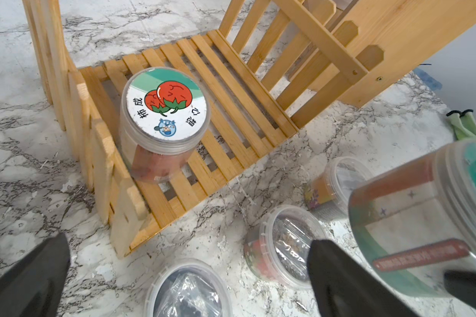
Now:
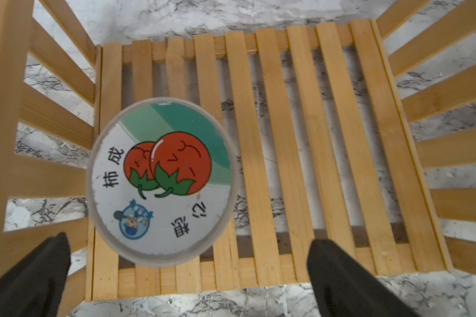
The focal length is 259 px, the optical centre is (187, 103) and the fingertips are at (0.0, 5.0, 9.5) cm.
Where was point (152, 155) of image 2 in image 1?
[158, 96]
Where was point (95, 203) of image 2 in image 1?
[140, 127]
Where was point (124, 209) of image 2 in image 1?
[158, 124]
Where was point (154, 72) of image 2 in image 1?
[103, 86]
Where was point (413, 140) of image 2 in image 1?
[259, 80]
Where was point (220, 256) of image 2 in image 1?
[200, 175]
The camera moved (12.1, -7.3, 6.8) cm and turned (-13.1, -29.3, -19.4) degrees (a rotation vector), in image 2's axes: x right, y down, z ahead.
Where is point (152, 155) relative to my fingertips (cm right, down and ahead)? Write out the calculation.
Match in image 1: (158, 96)
Lens distortion: small
Corrected for the turn = (158, 96) rotated by (13.1, 29.3, 19.4) degrees = (312, 46)
Shift in x = 312 - 152 = 160 px
Pixels from centre = 312 - 187 = 125 px
Depth = (focal length × move right - pixels from centre × move ahead) / shift = (259 × 12.1 - 125 × 6.8) / 160 = (3133.9 - 850) / 160 = 2283.9 / 160 = 14.3 cm
Right of the camera ≈ -1.9 cm
Down from the camera ≈ 2.7 cm
Offset = (right, down, depth) - fingertips = (-1.9, 2.7, 14.3) - (0.0, 5.0, 9.5) = (-1.9, -2.3, 4.8) cm
Is that point where the fingertips would close? no
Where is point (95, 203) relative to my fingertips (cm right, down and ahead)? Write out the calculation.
Match in image 1: (140, 127)
Lens distortion: small
Corrected for the turn = (140, 127) rotated by (13.1, 29.3, 19.4) degrees = (279, 73)
Shift in x = 279 - 95 = 184 px
Pixels from centre = 279 - 187 = 92 px
Depth = (focal length × move right - pixels from centre × move ahead) / shift = (259 × 12.1 - 92 × 6.8) / 184 = (3133.9 - 625.6) / 184 = 2508.3 / 184 = 13.6 cm
Right of the camera ≈ -4.8 cm
Down from the camera ≈ 4.9 cm
Offset = (right, down, depth) - fingertips = (-4.8, 4.9, 13.6) - (0.0, 5.0, 9.5) = (-4.8, -0.1, 4.1) cm
Is that point where the fingertips would close? no
